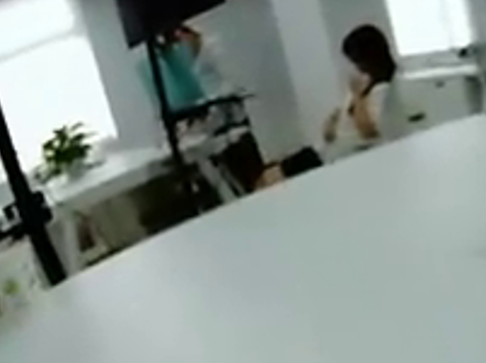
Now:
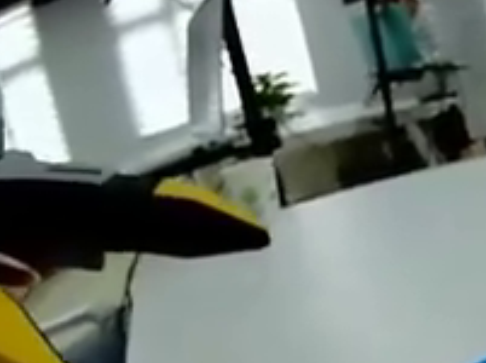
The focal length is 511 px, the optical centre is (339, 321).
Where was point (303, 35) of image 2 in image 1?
[100, 79]
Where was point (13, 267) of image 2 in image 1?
out of view
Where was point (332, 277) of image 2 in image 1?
out of view
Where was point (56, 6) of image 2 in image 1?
out of view
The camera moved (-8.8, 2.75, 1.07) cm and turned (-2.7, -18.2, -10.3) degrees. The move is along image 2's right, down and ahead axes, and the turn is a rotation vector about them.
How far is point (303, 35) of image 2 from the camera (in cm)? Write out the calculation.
In image 1: (100, 79)
Lens distortion: too large to triangulate
Estimated depth ≈ 382.1 cm
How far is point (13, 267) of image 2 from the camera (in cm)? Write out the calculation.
In image 1: out of view, so can't triangulate
Estimated depth ≈ 19.1 cm
